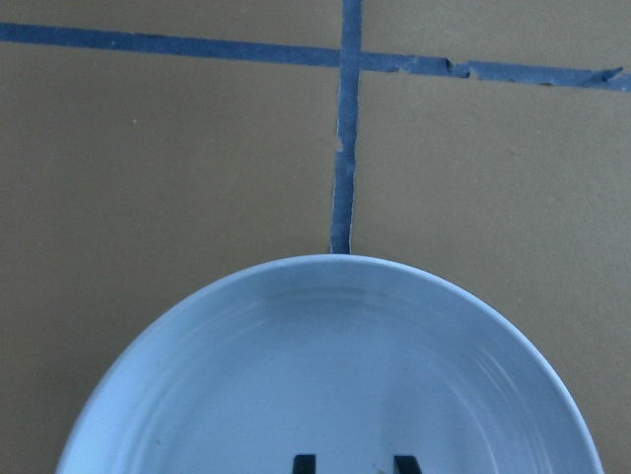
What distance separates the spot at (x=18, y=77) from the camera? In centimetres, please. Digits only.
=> 21.3
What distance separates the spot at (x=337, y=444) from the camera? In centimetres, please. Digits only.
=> 19.0
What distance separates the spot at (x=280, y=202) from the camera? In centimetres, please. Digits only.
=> 20.9
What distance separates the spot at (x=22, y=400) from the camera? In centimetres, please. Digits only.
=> 18.9
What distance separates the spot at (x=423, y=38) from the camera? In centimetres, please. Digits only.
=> 22.6
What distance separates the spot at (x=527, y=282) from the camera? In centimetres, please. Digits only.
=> 20.7
